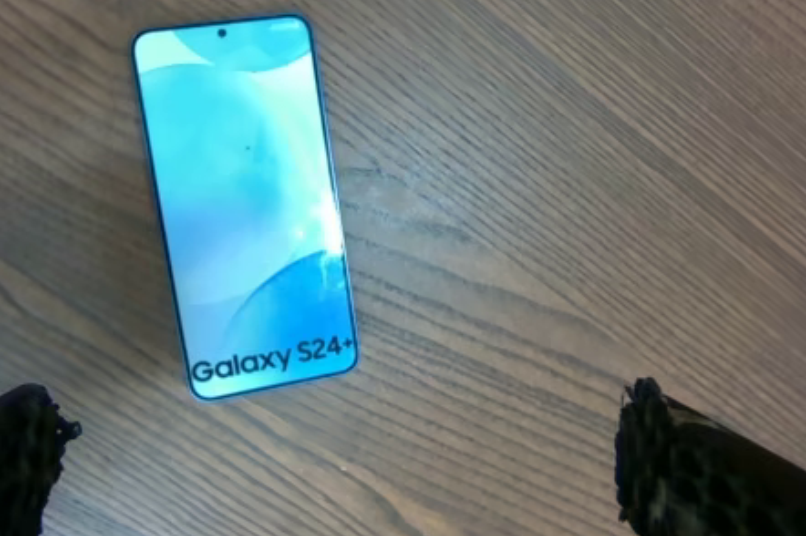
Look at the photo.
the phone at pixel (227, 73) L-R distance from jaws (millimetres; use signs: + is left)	50
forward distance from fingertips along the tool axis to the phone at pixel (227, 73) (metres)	0.17
